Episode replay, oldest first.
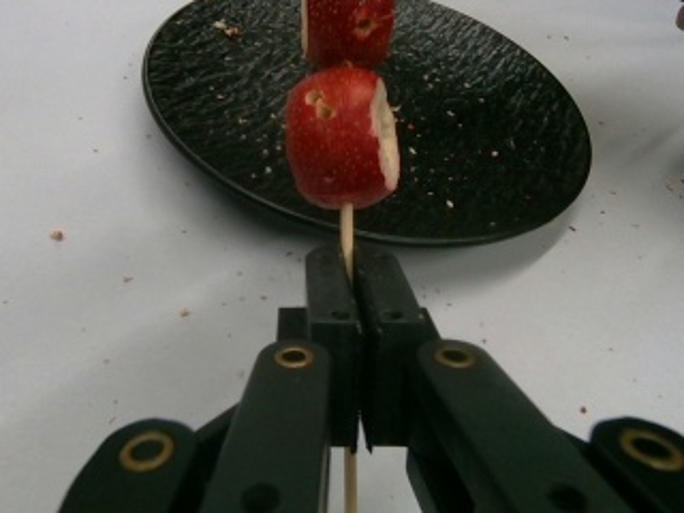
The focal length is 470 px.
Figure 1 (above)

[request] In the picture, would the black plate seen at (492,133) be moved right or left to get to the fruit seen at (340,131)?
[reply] left
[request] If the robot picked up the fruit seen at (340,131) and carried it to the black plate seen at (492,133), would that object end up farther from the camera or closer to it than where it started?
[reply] farther
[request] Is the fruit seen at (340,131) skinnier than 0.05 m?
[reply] Yes.
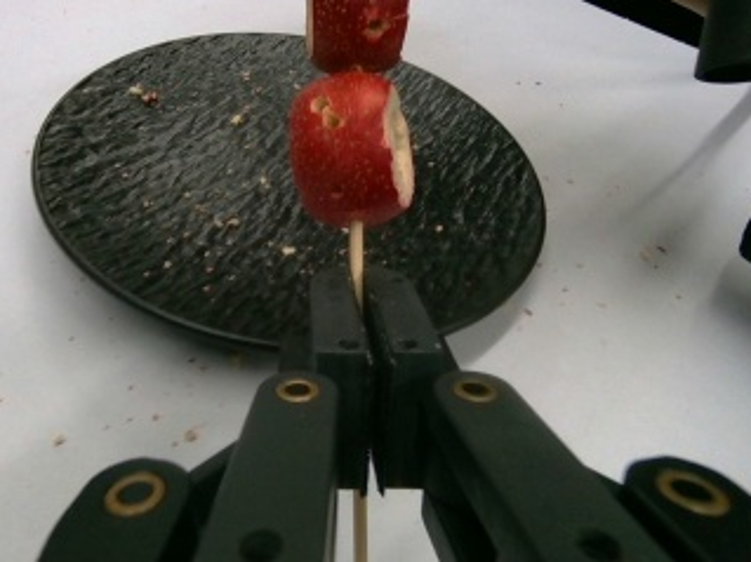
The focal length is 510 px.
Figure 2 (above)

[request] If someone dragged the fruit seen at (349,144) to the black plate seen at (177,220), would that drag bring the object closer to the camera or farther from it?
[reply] farther
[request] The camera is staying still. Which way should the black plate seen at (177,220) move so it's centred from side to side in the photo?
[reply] right
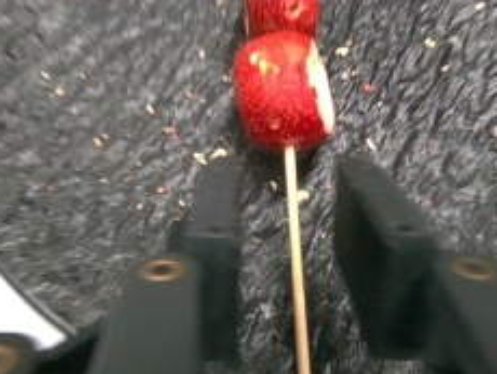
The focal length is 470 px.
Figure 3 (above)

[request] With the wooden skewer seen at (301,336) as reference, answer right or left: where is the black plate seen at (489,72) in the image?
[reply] right
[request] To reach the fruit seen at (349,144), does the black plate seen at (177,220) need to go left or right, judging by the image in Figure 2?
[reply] right
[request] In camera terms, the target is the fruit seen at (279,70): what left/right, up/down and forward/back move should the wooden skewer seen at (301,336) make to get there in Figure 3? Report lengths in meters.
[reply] 0.006 to the left, then 0.058 up, then 0.014 back
